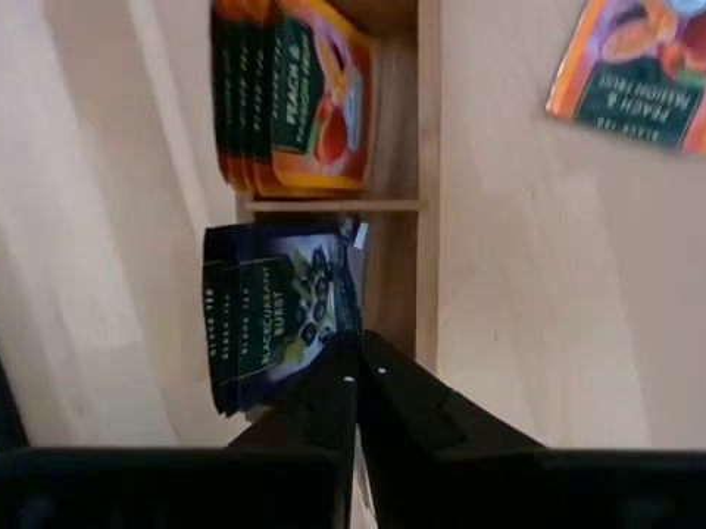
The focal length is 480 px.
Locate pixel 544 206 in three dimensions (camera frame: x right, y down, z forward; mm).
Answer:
(83, -25, 215)

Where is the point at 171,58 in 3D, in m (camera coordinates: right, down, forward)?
(-0.090, -0.102, 0.228)

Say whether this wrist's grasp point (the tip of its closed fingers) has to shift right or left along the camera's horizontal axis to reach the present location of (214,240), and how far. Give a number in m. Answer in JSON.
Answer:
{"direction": "left", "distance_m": 0.045}

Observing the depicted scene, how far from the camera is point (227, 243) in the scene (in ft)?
0.483

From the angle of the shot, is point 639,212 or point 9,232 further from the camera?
point 9,232

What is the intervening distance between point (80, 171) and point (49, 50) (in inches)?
2.51

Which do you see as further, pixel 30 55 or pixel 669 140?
pixel 30 55

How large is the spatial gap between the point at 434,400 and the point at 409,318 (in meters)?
0.157

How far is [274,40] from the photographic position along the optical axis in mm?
142

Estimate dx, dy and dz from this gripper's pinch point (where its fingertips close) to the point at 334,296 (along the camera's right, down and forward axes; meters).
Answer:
(-0.009, -0.007, 0.081)

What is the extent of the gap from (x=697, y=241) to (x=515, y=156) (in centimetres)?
8.3

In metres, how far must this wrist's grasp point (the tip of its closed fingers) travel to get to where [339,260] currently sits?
0.086

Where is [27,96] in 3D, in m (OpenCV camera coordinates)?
(-0.174, -0.090, 0.240)

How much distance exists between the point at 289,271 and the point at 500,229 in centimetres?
10.3

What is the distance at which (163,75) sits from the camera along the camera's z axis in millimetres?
229

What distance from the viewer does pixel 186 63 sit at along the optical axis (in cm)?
22.7

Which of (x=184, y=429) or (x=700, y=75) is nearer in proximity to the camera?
(x=700, y=75)

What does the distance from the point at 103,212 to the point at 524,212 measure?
209 millimetres

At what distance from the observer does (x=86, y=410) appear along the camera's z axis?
259 millimetres

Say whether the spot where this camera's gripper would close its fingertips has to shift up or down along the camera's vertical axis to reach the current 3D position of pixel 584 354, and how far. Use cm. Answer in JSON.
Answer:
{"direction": "down", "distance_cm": 2.1}

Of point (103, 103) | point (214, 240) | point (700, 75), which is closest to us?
point (214, 240)

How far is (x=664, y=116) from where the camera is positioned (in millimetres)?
201

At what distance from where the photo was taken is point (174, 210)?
0.238 metres

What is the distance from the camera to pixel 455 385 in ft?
0.758

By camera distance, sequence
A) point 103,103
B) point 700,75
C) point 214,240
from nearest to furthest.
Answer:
point 214,240, point 700,75, point 103,103

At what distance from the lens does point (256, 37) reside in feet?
0.461

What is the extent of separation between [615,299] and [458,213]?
0.254ft
